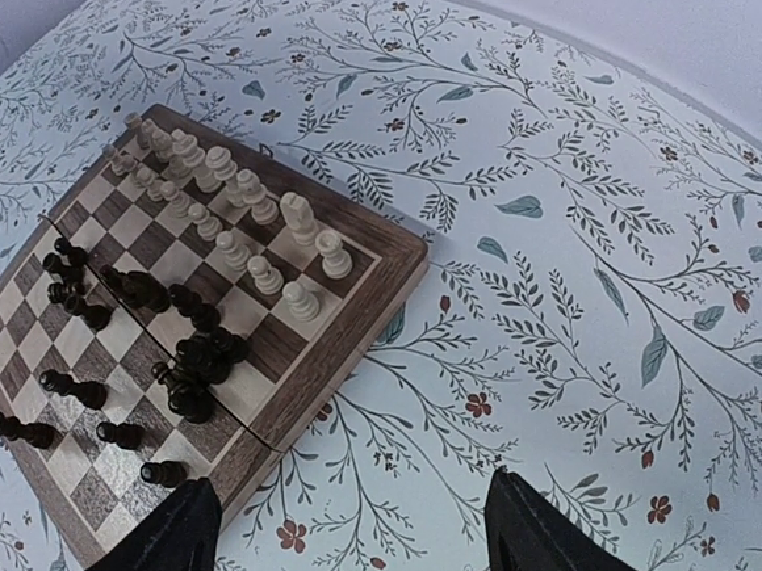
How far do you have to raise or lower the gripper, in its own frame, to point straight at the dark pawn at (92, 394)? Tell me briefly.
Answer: The gripper should go 8.1 cm down.
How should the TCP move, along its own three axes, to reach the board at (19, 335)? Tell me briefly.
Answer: It's 25.1 cm left, 7.6 cm down and 17.2 cm forward.
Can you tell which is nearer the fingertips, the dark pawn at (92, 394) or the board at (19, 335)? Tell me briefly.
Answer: That's the dark pawn.
